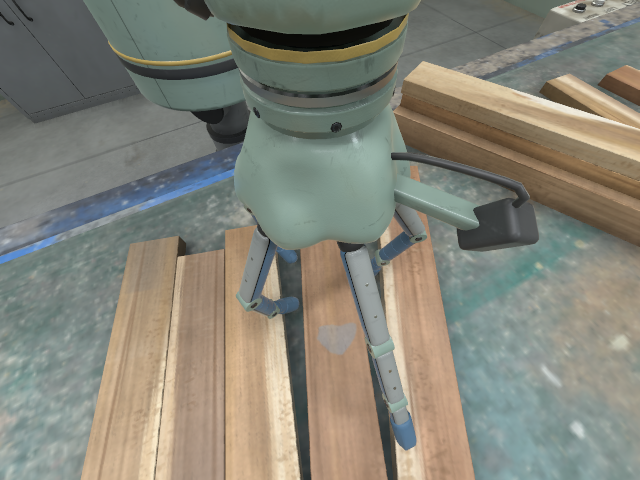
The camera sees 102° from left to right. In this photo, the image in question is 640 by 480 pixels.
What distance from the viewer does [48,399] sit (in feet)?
0.848

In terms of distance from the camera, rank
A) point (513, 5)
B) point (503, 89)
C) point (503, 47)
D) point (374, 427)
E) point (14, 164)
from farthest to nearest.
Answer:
point (513, 5)
point (503, 47)
point (14, 164)
point (503, 89)
point (374, 427)

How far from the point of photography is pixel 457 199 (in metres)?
0.117

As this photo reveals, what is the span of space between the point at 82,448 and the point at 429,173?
502mm

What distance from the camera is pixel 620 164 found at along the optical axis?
0.292m

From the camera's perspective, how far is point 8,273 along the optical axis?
32.9 cm

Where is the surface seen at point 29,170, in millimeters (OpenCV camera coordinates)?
(-1732, -414, 1563)

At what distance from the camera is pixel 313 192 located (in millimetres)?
110

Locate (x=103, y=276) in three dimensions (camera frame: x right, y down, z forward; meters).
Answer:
(-0.267, 0.045, 0.324)

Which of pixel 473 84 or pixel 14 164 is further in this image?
pixel 14 164

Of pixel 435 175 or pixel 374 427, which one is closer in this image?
pixel 374 427

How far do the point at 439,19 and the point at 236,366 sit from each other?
3259 millimetres

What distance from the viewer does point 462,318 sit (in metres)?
0.286

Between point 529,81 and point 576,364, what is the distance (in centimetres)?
51.6

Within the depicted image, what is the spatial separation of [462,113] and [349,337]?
328 millimetres

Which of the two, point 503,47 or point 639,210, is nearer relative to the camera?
point 639,210

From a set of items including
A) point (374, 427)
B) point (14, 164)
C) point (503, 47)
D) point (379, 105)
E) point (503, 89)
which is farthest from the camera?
point (503, 47)

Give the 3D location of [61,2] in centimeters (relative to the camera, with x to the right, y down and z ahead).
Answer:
(-142.6, -131.0, 144.6)

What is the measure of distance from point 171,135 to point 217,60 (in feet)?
5.101

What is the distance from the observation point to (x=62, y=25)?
1.510 m

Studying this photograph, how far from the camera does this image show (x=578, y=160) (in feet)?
1.026

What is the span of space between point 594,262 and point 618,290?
1.42 inches

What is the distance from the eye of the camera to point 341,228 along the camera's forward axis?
122mm
